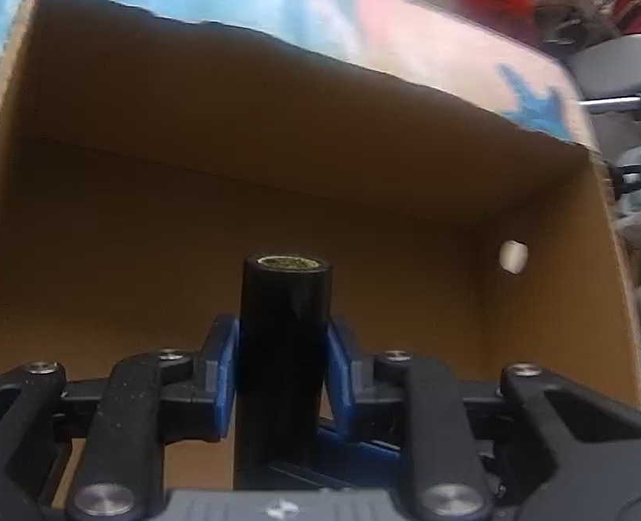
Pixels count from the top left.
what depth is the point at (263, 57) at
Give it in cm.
Approximately 22.9 cm.
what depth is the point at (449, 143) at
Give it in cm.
Approximately 29.3 cm.
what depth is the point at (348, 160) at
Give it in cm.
Approximately 30.2 cm.
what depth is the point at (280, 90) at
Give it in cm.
Approximately 24.8 cm.
